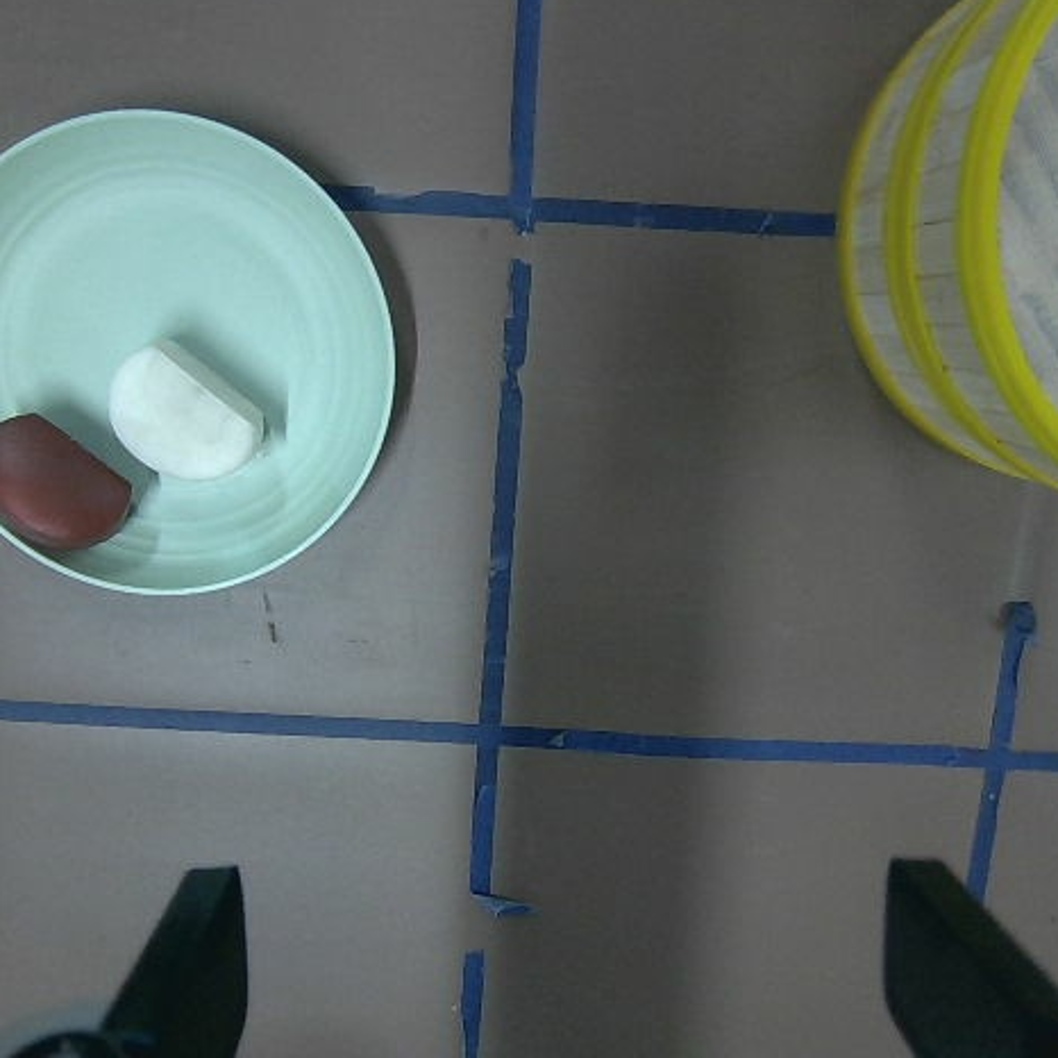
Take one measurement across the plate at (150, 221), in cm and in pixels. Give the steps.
Real size ≈ 19.7 cm
Edge pixels: (154, 112), (154, 593)
Size in pixels = 593 − 112 = 481 px
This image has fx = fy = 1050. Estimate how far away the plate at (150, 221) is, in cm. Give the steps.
Depth = focal length × real size ÷ size in pixels = 1050 × 19.7 ÷ 481 = 43.0 cm
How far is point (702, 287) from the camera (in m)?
0.46
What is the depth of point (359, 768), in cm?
49.5
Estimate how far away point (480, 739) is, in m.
0.49
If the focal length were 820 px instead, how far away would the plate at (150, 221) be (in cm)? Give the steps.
Depth = focal length × real size ÷ size in pixels = 820 × 19.7 ÷ 481 = 33.6 cm
